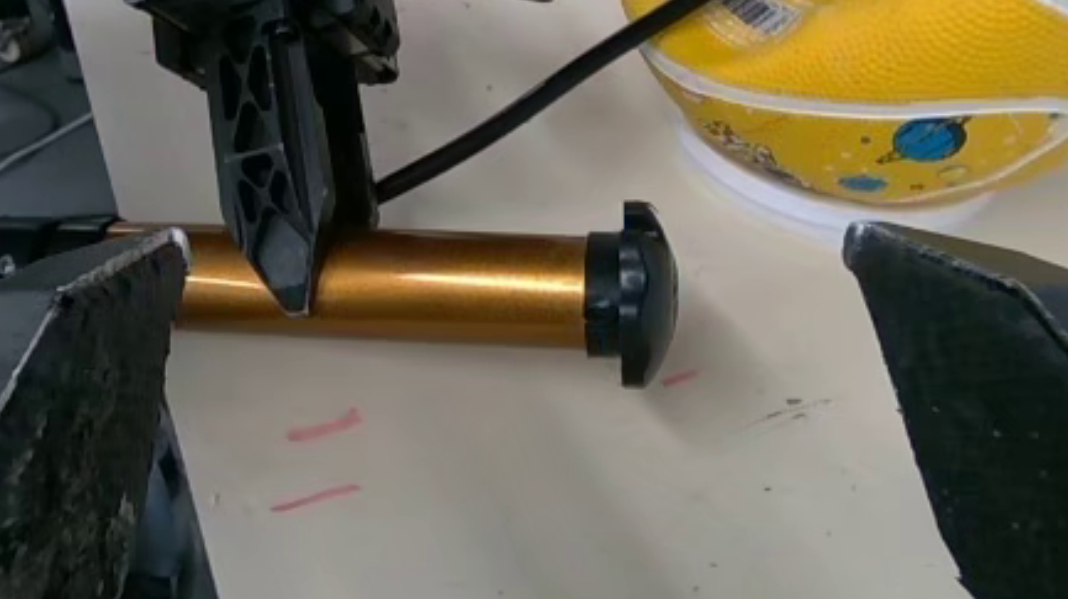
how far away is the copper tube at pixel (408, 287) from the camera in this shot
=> Its depth is about 23.5 cm.
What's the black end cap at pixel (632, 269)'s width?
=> 2.3 cm wide.
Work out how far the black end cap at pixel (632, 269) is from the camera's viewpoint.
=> The camera is 22.8 cm from the black end cap at pixel (632, 269).
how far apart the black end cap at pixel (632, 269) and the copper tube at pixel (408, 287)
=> Approximately 5.4 cm.
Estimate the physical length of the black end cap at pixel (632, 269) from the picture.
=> Probably 4.6 cm.
